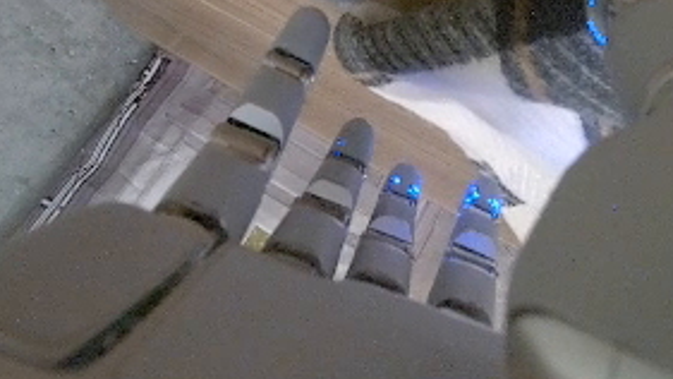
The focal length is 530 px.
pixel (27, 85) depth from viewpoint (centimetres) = 59.6
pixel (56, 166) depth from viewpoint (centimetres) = 64.6
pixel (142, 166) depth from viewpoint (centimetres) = 58.6
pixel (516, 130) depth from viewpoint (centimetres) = 19.1
